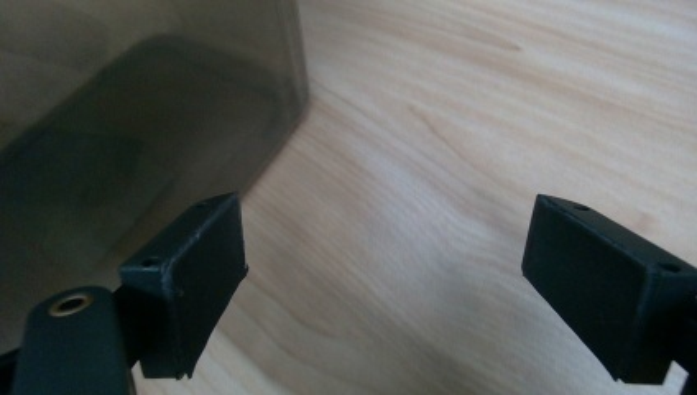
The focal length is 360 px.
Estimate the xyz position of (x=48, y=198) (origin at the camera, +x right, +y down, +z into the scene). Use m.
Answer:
(-0.133, 0.001, 0.157)

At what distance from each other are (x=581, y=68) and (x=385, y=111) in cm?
9.0

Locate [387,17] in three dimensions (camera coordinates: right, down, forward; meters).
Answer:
(0.021, -0.096, 0.190)

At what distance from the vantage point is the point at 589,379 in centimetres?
10.4

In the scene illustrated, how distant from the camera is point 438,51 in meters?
0.174

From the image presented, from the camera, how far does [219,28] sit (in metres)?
0.201

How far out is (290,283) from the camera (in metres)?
0.127

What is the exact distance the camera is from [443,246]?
0.127 m

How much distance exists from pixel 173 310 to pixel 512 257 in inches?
4.16

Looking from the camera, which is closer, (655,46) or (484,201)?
(484,201)

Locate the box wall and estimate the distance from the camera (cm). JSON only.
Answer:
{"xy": [124, 106], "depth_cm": 18.0}

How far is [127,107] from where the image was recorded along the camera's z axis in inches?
7.05

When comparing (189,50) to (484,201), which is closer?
(484,201)

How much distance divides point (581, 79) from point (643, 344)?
0.427 ft

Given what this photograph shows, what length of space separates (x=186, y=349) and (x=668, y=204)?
157 millimetres

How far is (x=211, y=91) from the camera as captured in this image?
0.178m

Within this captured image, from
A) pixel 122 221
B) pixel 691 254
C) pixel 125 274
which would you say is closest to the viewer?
pixel 125 274

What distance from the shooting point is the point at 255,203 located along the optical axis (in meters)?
0.145
